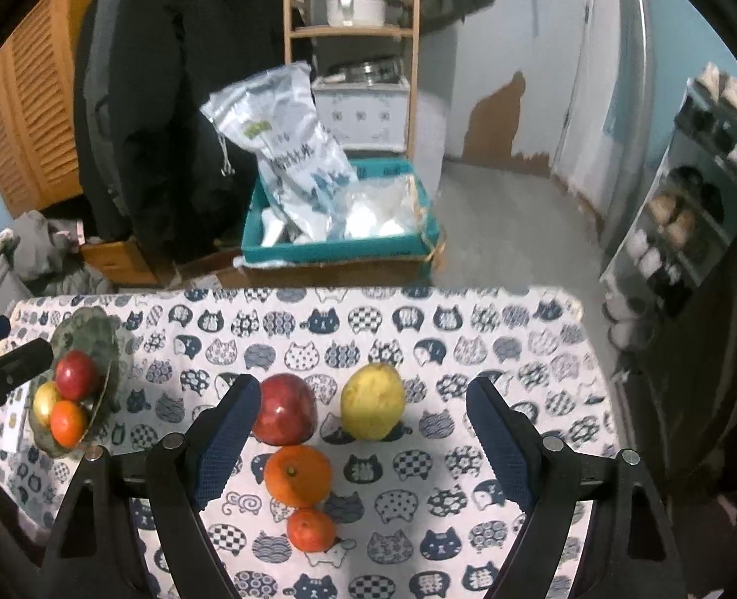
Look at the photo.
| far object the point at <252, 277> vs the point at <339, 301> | point at <252, 277> |
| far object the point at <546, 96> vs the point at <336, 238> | point at <546, 96> |
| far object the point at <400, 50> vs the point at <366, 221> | point at <400, 50> |
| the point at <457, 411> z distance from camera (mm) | 316 |
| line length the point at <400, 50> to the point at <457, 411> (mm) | 973 |
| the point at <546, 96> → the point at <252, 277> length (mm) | 1649 |
